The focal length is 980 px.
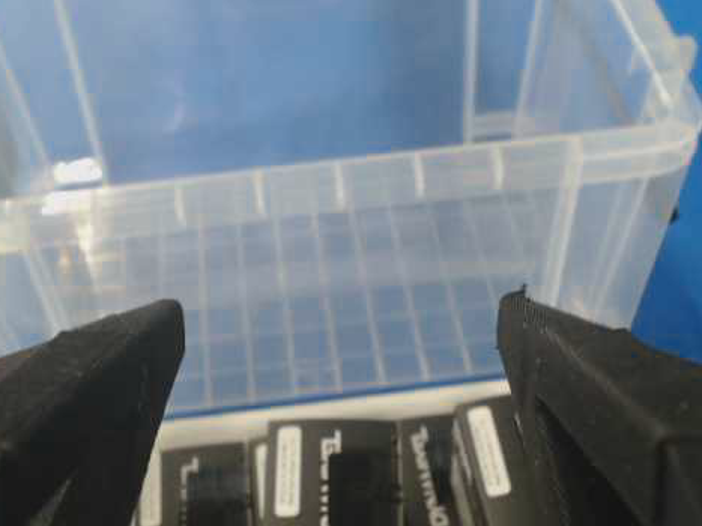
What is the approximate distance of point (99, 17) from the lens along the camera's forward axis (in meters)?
0.507

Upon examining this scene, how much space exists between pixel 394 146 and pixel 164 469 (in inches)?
10.41

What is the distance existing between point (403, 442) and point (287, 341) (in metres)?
0.077

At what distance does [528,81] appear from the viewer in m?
0.552

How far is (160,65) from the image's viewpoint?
53.6 centimetres

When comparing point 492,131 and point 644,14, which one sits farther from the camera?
point 492,131

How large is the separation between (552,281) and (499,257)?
0.026m

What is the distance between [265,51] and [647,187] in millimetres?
242

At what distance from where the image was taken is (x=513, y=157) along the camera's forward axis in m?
0.368

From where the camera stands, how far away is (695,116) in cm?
37.7

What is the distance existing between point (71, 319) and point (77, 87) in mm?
176

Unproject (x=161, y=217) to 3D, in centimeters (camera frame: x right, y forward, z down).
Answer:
(-7.0, 35.9, -1.7)

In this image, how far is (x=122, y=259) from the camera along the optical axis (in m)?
0.391

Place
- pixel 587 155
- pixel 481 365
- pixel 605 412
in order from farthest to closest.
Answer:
pixel 481 365 → pixel 587 155 → pixel 605 412

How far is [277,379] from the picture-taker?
46.8 centimetres

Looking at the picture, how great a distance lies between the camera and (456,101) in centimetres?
57.4

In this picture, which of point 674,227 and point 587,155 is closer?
point 587,155

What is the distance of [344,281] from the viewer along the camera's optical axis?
0.419 m

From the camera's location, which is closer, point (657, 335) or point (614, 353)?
point (614, 353)

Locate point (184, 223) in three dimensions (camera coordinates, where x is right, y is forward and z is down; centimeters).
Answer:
(-6.2, 36.0, -1.5)

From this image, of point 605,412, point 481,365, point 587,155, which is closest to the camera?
point 605,412

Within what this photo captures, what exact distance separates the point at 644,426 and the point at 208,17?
1.536 ft

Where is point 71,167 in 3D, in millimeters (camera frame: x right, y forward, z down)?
(-160, 555, -55)
